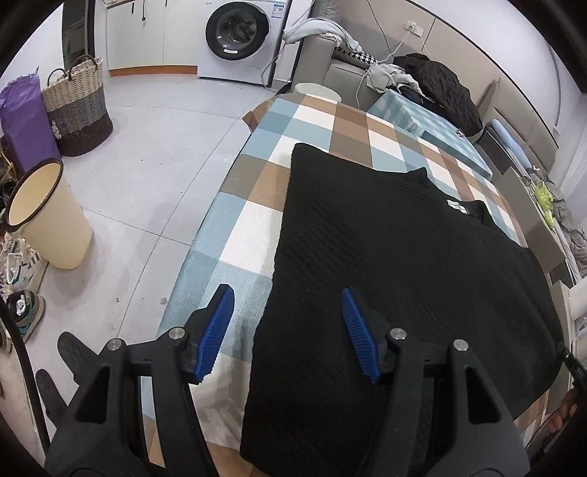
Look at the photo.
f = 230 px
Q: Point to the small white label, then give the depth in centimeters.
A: (457, 205), 34.4cm
